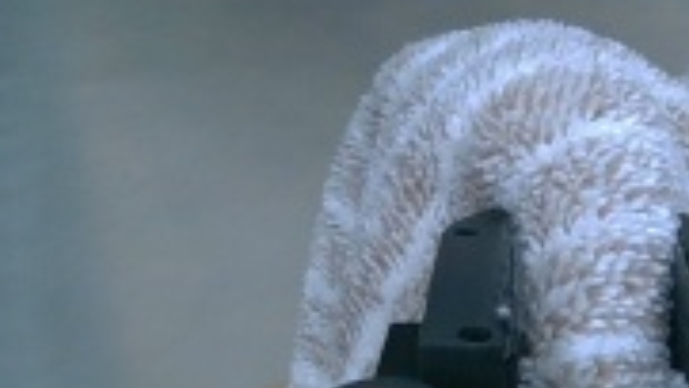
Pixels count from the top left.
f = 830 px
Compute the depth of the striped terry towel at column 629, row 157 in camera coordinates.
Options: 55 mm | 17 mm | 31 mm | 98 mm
98 mm
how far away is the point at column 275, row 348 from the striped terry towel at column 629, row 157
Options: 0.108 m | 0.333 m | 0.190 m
0.108 m
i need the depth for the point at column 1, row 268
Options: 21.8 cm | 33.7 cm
21.8 cm
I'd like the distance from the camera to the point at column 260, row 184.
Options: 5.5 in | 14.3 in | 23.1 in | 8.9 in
8.9 in
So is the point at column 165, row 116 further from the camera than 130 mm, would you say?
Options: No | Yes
Yes
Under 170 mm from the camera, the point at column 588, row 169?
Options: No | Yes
Yes
